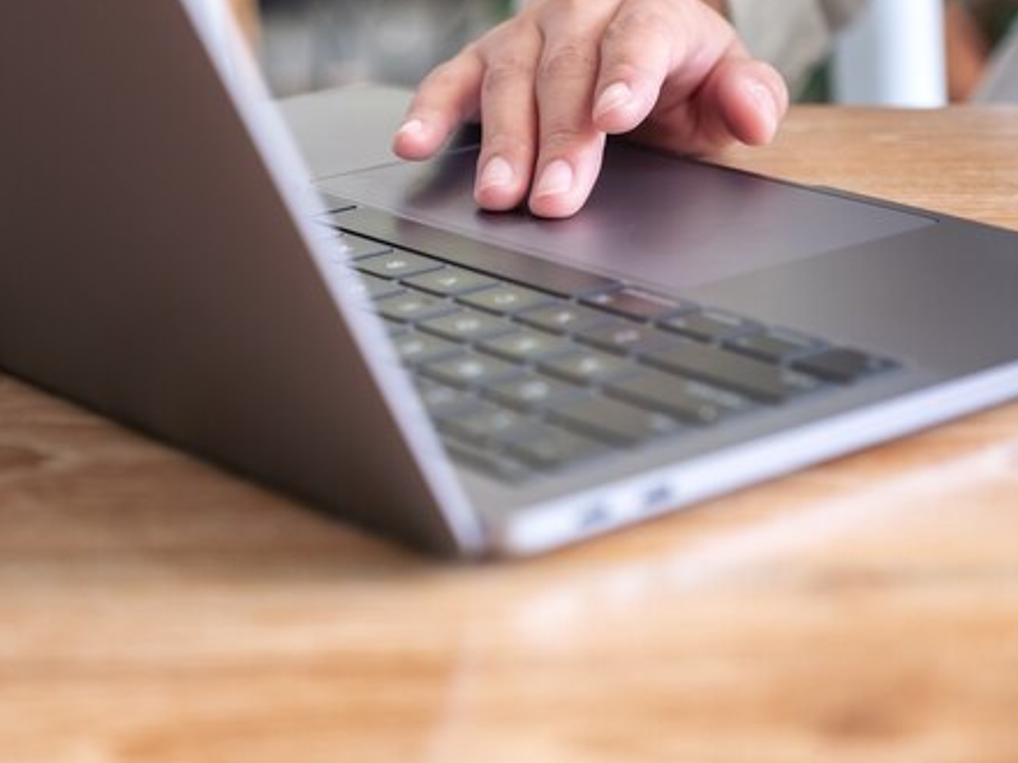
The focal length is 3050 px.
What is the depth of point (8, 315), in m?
0.682
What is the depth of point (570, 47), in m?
0.871
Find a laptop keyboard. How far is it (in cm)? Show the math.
Location: (577, 361)
Edge pixels: (392, 338), (896, 366)
Span in the image = √((896 − 392)² + (366 − 338)²) = 505 px
Real span ≈ 10.9 cm
Depth = focal length × real span ÷ span in the image = 3050 × 10.9 ÷ 505 = 65.8 cm
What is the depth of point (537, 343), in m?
0.665
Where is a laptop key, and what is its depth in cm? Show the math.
Location: (734, 373)
Edge pixels: (648, 357), (817, 387)
Span in the image = √((817 − 648)² + (387 − 357)²) = 172 px
Real span ≈ 3.7 cm
Depth = focal length × real span ÷ span in the image = 3050 × 3.7 ÷ 172 = 65.6 cm
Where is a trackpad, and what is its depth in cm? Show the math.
Location: (642, 218)
Edge pixels: (318, 186), (933, 223)
Span in the image = √((933 − 318)² + (223 − 186)²) = 616 px
Real span ≈ 15.8 cm
Depth = focal length × real span ÷ span in the image = 3050 × 15.8 ÷ 616 = 78.2 cm
